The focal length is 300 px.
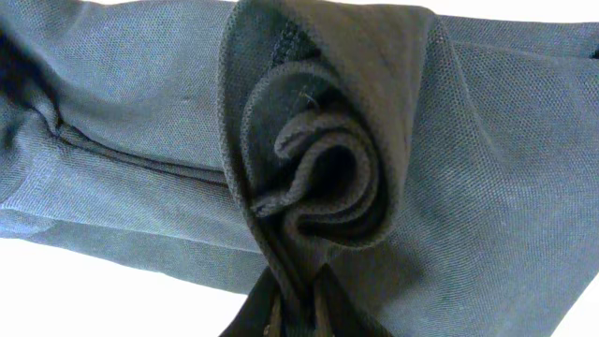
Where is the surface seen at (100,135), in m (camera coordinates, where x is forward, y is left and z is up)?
(0.134, 0.087, 0.014)

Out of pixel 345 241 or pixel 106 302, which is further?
pixel 106 302

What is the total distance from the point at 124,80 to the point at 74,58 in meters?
0.023

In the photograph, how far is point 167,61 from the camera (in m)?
0.127

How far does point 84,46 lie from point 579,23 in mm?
192

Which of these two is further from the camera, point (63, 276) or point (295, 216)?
point (63, 276)

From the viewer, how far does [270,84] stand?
0.263 feet

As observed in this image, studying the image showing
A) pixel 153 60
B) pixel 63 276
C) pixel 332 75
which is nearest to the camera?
pixel 332 75

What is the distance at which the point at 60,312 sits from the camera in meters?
0.222

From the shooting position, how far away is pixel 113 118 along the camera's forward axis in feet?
0.440

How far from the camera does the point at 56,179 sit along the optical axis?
0.134m

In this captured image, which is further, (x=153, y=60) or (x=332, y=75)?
(x=153, y=60)

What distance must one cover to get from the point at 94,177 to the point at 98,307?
13.5cm

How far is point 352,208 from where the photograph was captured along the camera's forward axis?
8.7cm

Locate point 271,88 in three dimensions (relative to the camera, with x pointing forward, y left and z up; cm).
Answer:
(8.1, 0.7, 2.1)

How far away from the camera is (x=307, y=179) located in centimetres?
8.5

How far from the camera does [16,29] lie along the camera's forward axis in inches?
4.92

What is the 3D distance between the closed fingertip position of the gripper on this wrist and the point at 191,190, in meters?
0.062

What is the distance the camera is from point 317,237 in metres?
0.092

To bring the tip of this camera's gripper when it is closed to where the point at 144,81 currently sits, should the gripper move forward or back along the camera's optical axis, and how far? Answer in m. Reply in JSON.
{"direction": "forward", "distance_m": 0.036}

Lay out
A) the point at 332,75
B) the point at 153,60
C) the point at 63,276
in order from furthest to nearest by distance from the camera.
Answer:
the point at 63,276 > the point at 153,60 > the point at 332,75

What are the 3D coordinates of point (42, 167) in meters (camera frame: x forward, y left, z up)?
(0.133, 0.113, 0.000)

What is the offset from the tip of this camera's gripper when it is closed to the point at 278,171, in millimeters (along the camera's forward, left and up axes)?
(-3, 5, 33)

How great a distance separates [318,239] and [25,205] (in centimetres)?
13.7

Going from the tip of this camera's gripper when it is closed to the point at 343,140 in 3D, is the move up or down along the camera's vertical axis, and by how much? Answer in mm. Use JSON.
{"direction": "up", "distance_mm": 42}

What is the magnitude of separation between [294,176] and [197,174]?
0.060 metres

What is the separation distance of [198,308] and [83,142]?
12.5 centimetres
